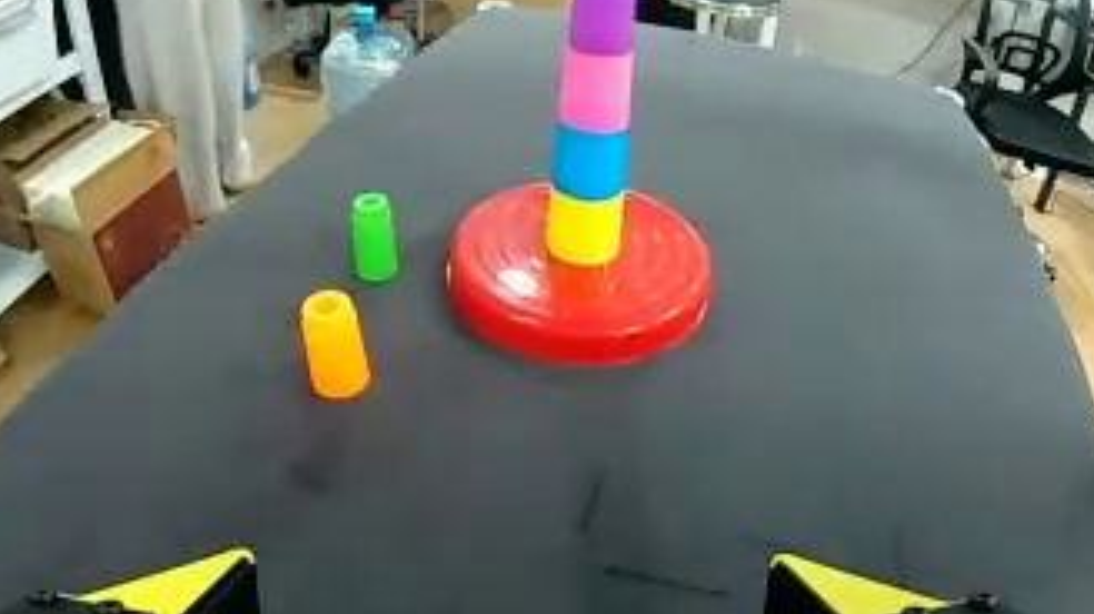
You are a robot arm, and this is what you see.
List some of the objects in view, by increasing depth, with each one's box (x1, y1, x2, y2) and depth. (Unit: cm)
- orange plastic cup: [300, 290, 370, 400], 36.8 cm
- red round base: [447, 184, 714, 364], 42.9 cm
- cardboard box: [27, 120, 190, 314], 134.1 cm

